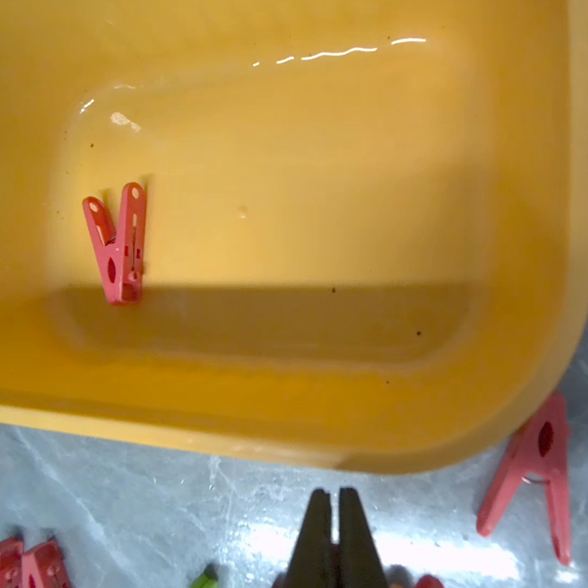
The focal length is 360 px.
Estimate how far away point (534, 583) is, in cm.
13.7
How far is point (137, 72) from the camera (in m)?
0.186
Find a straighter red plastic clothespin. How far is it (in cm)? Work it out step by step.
Position in the image: (118, 243)
Endpoints: (94, 252), (144, 239)
Apparent size = sqrt((144 - 94)^2 + (252 - 239)^2) = 52 px
Physical size ≈ 2.4 cm
Distance = focal length * physical size / apparent size = 360 * 2.4 / 52 = 16.6 cm
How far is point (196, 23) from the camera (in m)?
0.162
